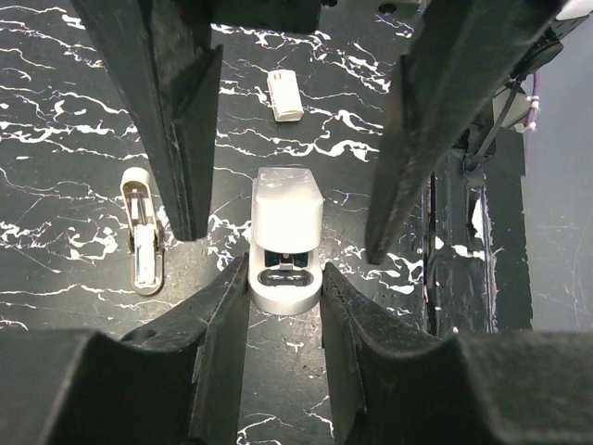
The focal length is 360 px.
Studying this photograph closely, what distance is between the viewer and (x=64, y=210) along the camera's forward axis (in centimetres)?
33.1

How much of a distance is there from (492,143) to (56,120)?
496 mm

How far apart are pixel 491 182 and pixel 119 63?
0.46 meters

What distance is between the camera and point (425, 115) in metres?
0.08

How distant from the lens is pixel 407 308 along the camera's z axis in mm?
371

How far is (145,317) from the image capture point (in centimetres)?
31.9

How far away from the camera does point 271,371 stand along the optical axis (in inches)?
3.15

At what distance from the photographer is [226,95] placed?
1.324 feet

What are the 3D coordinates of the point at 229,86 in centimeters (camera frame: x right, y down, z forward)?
(-6.8, -15.5, 40.7)

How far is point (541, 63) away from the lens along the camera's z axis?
0.37 metres

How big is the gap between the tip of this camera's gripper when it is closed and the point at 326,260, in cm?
22.4

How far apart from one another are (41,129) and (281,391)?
33.5 cm

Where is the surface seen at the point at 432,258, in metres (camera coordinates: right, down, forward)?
(0.157, 0.037, 0.399)

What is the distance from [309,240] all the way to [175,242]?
258 millimetres

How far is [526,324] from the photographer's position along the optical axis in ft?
1.29

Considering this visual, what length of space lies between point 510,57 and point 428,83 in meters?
0.02

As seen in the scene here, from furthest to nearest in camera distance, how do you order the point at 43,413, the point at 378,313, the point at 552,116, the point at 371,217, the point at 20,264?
the point at 552,116
the point at 20,264
the point at 371,217
the point at 378,313
the point at 43,413

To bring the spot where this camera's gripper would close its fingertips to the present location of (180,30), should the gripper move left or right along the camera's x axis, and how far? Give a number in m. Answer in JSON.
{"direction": "left", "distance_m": 0.024}

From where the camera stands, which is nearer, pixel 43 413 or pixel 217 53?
pixel 43 413

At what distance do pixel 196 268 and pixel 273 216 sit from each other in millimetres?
247

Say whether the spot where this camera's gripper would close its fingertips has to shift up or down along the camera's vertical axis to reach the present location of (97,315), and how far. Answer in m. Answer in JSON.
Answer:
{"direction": "down", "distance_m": 0.060}

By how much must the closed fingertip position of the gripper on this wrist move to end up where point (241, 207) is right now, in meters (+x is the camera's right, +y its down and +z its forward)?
(-0.047, -0.037, 0.218)

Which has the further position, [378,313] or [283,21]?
[283,21]

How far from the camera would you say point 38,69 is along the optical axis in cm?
36.7

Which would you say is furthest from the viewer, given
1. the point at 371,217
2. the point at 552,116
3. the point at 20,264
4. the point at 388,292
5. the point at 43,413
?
the point at 552,116

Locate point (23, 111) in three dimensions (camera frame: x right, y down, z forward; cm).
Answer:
(-26.0, -11.1, 35.1)

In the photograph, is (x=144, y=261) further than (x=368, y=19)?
No
